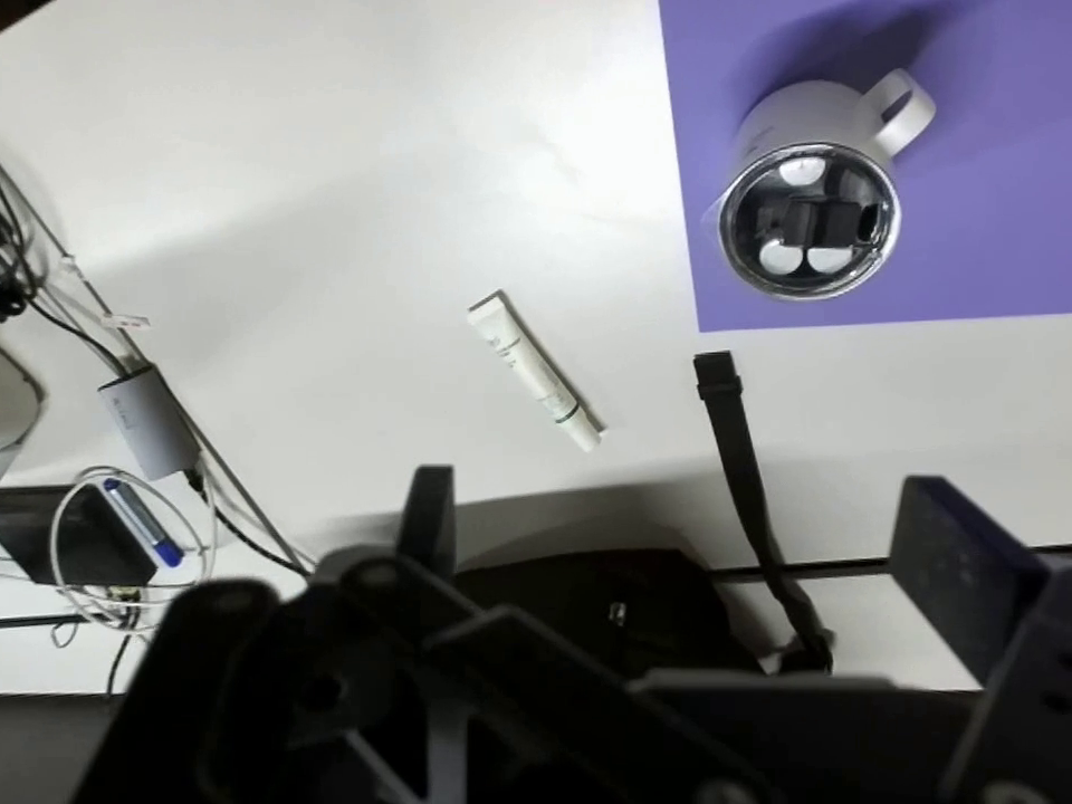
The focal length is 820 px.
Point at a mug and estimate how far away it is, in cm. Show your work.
Pixel: (811, 210)
Edges: (784, 298), (847, 87)
Apparent size = sqrt((847 - 784)^2 + (298 - 87)^2) = 220 px
Physical size: about 11.5 cm
Distance from the camera = focal length * physical size / apparent size = 820 * 11.5 / 220 = 42.9 cm
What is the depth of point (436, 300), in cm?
61.5
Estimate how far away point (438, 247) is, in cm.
58.6
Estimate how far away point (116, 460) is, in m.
0.847
